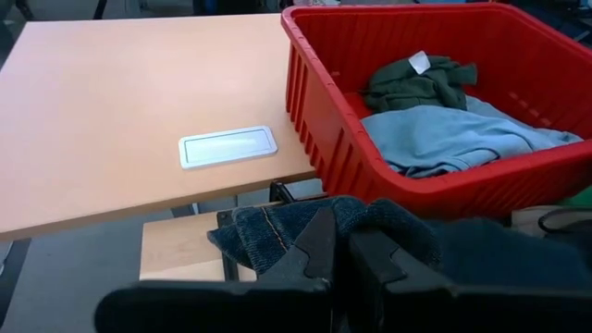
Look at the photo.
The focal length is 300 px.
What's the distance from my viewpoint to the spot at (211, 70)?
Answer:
Roughly 0.741 m.
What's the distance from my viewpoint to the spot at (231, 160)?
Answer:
Roughly 0.560 m.
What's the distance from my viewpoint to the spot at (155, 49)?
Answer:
Roughly 0.781 m.
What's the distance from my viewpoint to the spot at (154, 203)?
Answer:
Roughly 0.500 m.
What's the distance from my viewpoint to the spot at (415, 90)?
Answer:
Roughly 0.668 m.
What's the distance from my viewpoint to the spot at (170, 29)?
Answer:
Roughly 0.857 m.
